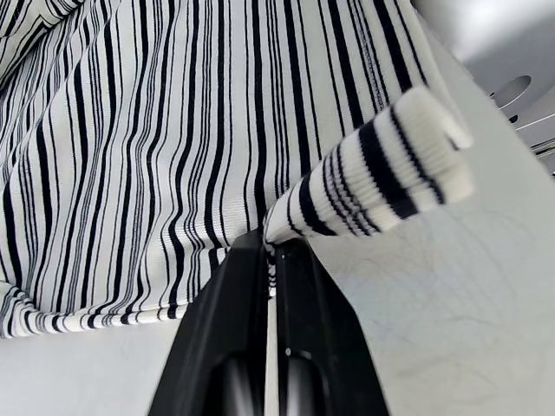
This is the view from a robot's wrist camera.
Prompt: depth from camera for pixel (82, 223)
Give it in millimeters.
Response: Approx. 149 millimeters.

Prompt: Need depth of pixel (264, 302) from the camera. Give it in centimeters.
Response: Approx. 7 centimeters.

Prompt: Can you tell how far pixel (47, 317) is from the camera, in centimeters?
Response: Approx. 14 centimeters.

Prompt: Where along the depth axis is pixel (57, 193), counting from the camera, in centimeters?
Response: Approx. 16 centimeters.

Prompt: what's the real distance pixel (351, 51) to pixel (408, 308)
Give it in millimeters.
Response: Approx. 102 millimeters.

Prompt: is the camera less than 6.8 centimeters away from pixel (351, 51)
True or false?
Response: False.

